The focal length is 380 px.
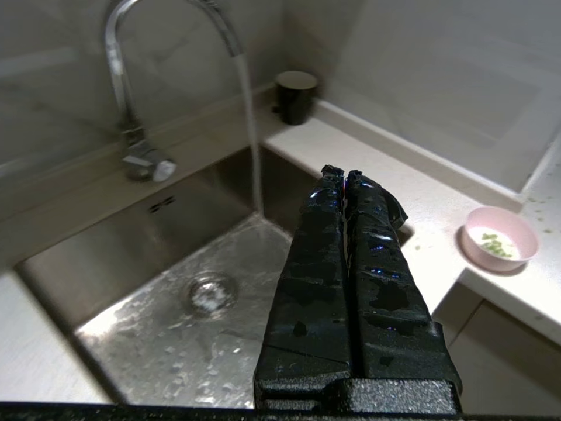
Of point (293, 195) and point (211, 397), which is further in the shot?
point (293, 195)

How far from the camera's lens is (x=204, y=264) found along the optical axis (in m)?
0.83

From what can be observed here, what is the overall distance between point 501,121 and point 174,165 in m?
0.57

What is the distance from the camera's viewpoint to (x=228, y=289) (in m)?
0.79

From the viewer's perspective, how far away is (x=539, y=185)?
2.501ft

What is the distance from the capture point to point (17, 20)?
0.54m

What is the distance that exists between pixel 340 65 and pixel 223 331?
1.945ft

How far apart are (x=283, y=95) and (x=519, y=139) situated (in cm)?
46.2

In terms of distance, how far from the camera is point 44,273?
0.60 m

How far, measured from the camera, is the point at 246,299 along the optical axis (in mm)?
782

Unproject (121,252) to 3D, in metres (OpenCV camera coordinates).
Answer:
(-0.287, 0.077, 0.704)

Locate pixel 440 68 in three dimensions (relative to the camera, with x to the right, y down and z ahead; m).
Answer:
(0.283, -0.252, 0.662)

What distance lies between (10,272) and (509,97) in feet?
2.62

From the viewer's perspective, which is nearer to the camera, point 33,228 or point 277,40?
point 33,228

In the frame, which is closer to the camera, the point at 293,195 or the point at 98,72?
the point at 98,72

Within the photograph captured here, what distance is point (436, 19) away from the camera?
62.9cm

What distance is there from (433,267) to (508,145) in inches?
10.35

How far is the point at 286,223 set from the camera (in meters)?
0.90

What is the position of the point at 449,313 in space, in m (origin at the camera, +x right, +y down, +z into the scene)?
(0.303, 0.184, 0.665)

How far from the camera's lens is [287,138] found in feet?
2.69

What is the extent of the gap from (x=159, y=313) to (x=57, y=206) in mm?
264
